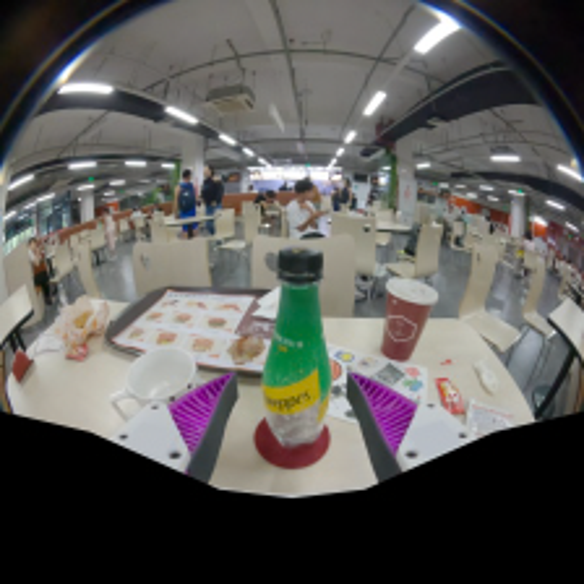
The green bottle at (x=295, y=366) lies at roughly 136mm from the camera.
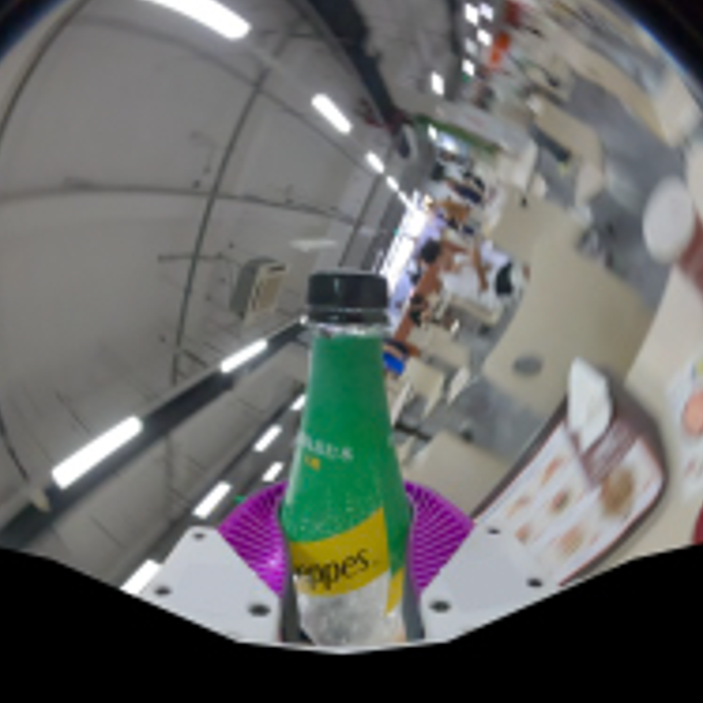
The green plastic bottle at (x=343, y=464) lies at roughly 95mm from the camera.
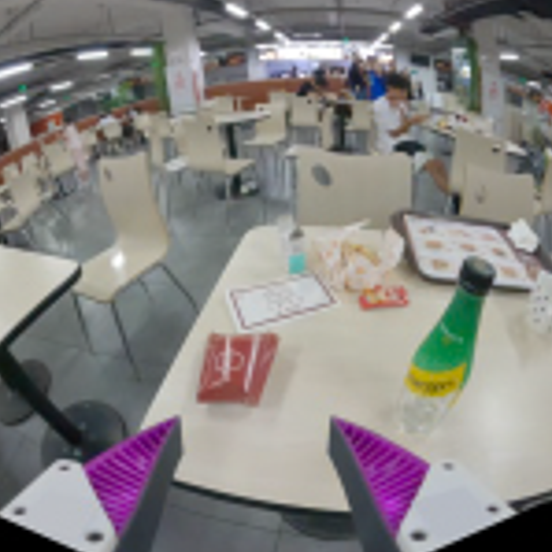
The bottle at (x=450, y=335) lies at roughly 249mm from the camera.
